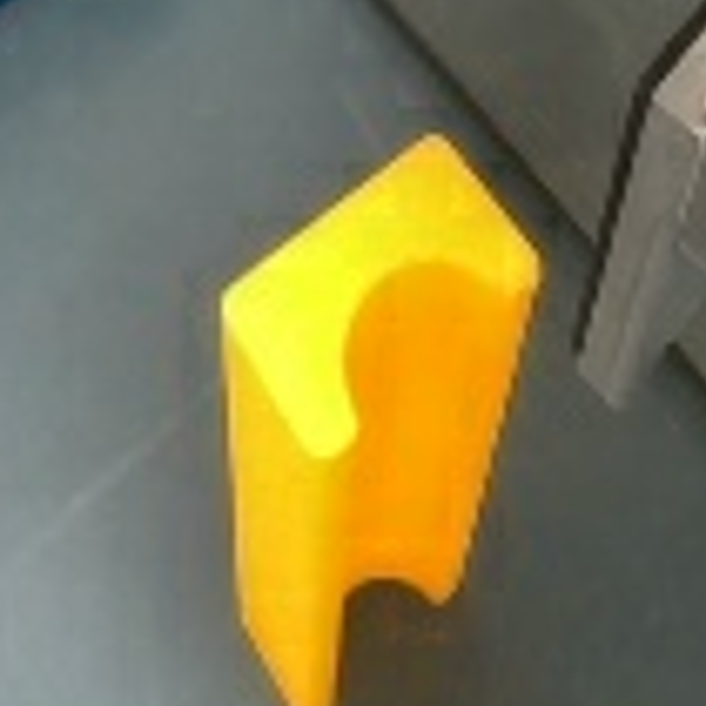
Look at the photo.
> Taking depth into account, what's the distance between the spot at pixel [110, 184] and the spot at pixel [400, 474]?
Around 12.6 cm
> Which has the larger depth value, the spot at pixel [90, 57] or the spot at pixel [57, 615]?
The spot at pixel [90, 57]
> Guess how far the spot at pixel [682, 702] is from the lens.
Around 25.3 cm
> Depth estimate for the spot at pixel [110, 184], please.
Around 30.5 cm
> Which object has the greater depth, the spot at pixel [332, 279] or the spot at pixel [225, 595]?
The spot at pixel [225, 595]
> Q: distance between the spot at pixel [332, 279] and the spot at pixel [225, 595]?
Around 10.3 cm
